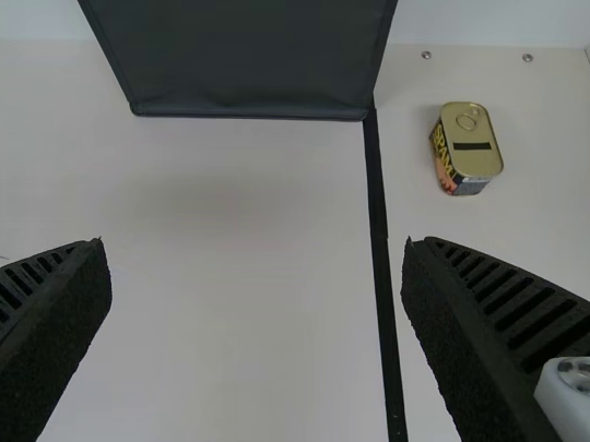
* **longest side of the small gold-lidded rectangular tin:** 0.107 metres
